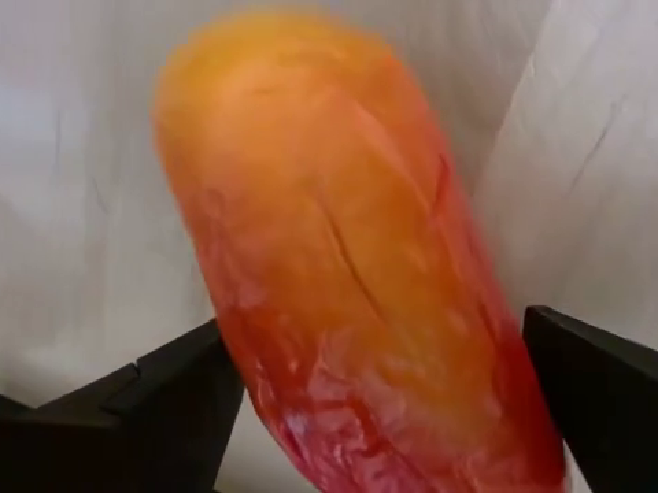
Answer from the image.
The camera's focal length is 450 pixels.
From this vantage point, how far off is the spot at pixel (576, 393)?
A: 3.3 in B: 1.9 in
Answer: A
Estimate the distance that separates the spot at pixel (405, 112) and the spot at pixel (192, 273).
A: 1.6 in B: 3.3 in
Answer: B
Looking at this photo, would you say the oblong red-orange-yellow fruit at (342, 274) is nearer to the camera than the spot at pixel (192, 273)?
A: No B: Yes
Answer: B
The oblong red-orange-yellow fruit at (342, 274) and the spot at pixel (283, 254): distance? In inches, please.
Answer: 0.4 in.
